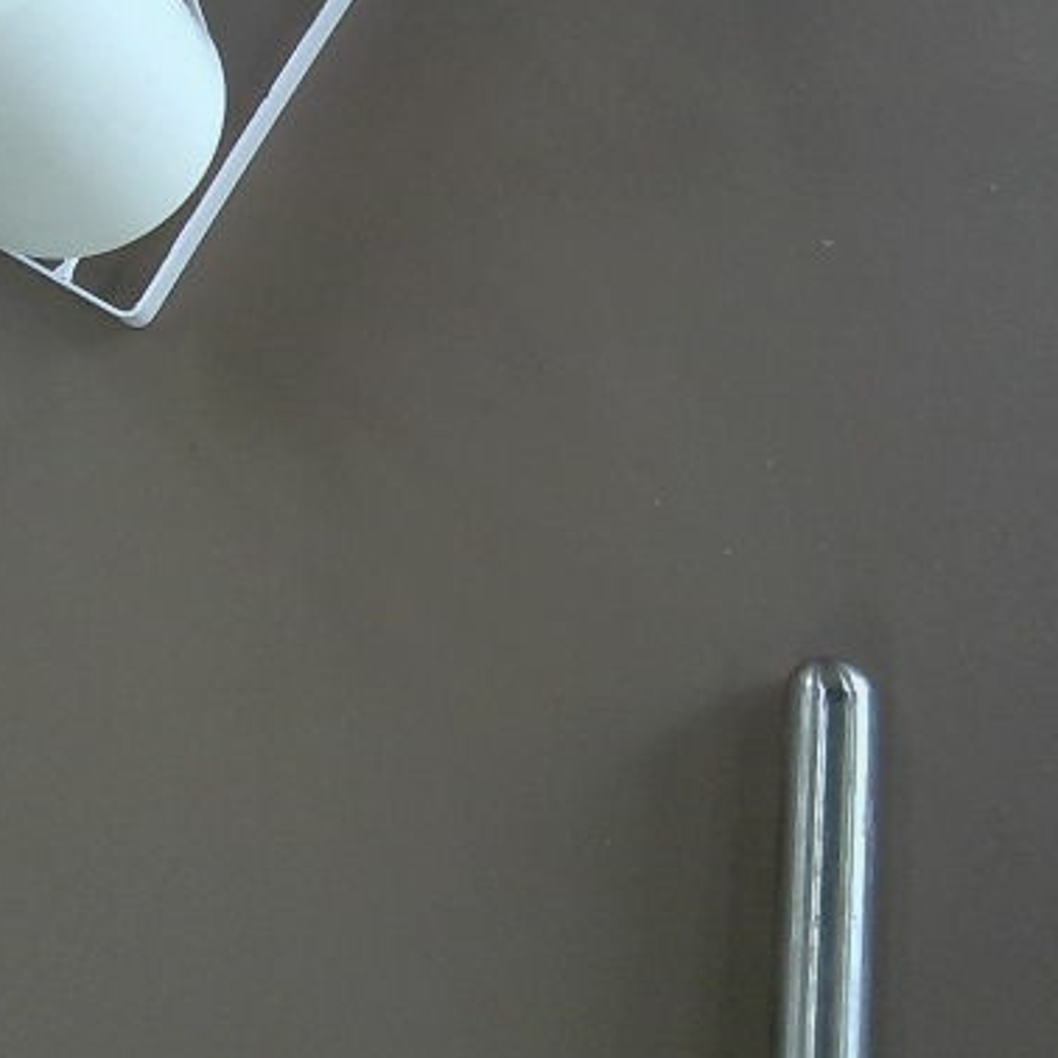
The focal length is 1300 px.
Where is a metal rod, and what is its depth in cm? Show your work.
Pixel: (829, 866)
Opposite edges: (785, 864), (872, 866)
Apparent span = √((872 - 785)² + (866 - 864)²) = 87 px
Real span ≈ 2.2 cm
Distance = focal length × real span / apparent span = 1300 × 2.2 / 87 = 32.9 cm
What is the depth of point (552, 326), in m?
0.381
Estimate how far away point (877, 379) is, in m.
0.375
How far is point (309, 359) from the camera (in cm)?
38.3
